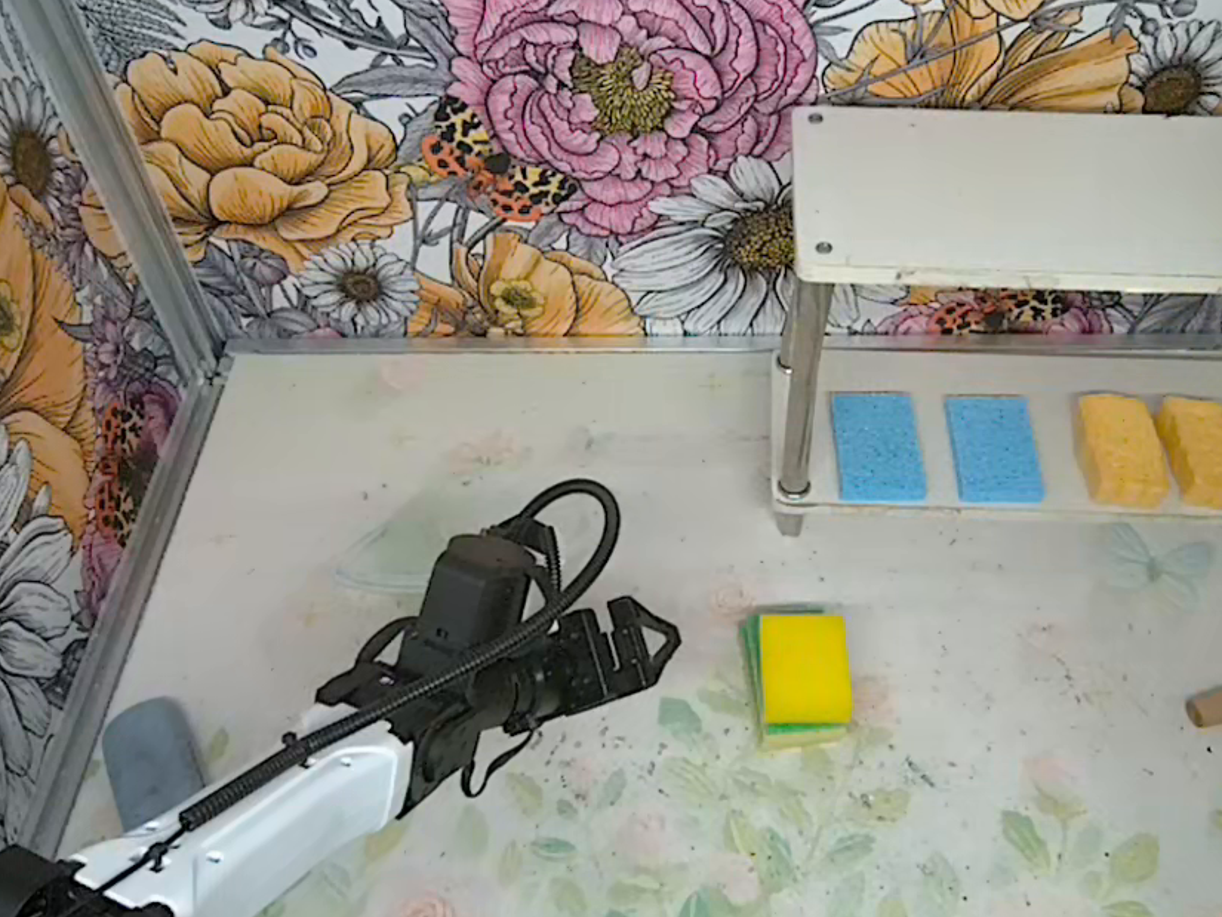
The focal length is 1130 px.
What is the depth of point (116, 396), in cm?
111.5
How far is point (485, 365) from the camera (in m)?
1.260
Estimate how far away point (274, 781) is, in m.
0.546
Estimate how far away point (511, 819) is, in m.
0.900
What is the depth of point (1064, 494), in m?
1.033
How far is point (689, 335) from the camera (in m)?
1.291
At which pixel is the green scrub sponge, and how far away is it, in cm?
(800, 661), 91.8 cm
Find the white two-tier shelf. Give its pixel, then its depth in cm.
(1007, 320), 128.6 cm
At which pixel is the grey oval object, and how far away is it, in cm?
(150, 762), 89.2 cm
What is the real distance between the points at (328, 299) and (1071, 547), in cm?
82.8
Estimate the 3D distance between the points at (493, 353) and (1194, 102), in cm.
76.1
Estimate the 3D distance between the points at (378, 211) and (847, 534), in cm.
57.9
